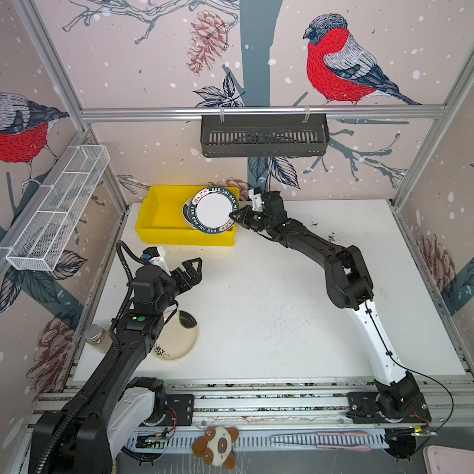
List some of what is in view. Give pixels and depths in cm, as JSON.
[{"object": "white wire mesh basket", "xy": [40, 245], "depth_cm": 71.7}, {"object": "black hanging basket", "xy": [222, 135], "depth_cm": 97.2}]
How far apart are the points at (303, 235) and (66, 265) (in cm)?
74.4
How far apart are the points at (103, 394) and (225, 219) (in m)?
0.671
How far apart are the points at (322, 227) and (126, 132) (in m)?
0.833
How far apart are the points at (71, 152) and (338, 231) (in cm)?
98.1
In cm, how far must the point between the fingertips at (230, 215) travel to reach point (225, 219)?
2.3
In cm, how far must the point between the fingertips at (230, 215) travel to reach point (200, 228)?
11.4
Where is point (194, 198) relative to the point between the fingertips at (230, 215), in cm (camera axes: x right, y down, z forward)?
-13.1, -6.3, 2.1
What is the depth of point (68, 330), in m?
0.917
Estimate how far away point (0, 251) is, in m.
0.641
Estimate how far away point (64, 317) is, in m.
0.889
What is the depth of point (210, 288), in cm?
97.6
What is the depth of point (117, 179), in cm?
119.1
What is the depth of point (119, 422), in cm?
51.7
